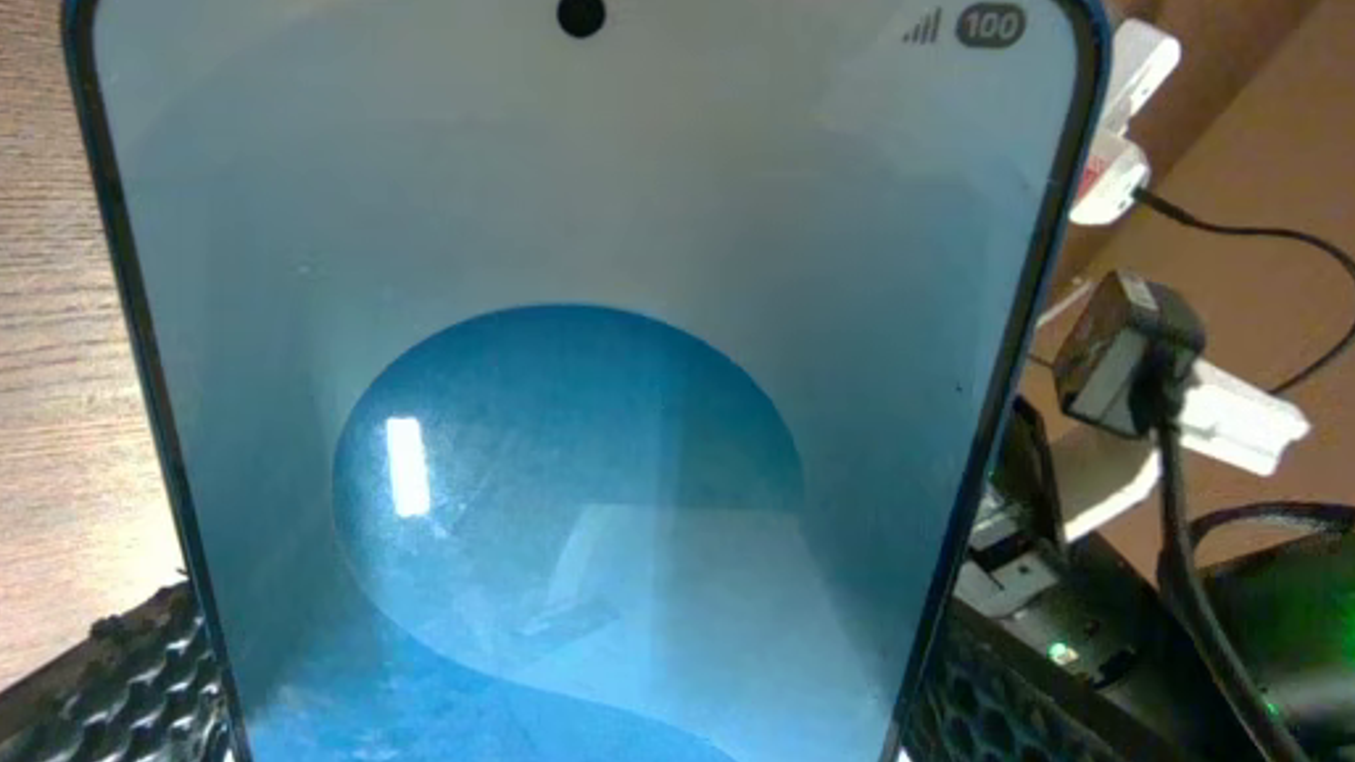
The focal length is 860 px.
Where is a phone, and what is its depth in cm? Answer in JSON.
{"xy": [586, 204], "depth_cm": 5.9}
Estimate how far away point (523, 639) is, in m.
0.078
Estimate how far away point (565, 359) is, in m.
0.066
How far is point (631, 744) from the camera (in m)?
0.084
